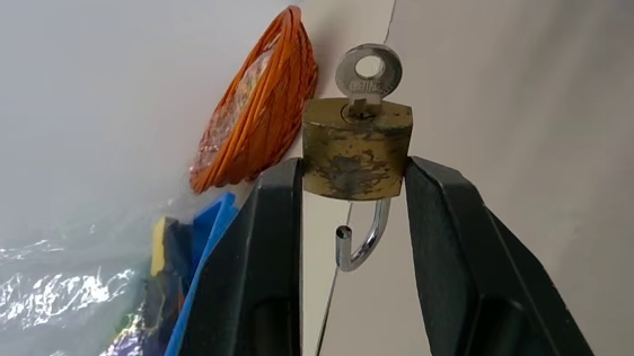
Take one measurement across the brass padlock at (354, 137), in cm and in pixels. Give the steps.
Physical size ≈ 3.6 cm
Edge pixels: (342, 200), (373, 44)
Size in pixels = √((373 - 342)² + (200 - 44)²) = 159 px
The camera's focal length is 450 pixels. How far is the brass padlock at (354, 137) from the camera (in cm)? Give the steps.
Depth = focal length · physical size / size in pixels = 450 · 3.6 / 159 = 10.2 cm
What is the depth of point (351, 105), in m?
0.10
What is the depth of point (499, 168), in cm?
21.6
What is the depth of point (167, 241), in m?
0.51
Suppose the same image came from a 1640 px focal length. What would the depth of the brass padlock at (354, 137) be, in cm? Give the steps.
Depth = focal length · physical size / size in pixels = 1640 · 3.6 / 159 = 37.1 cm
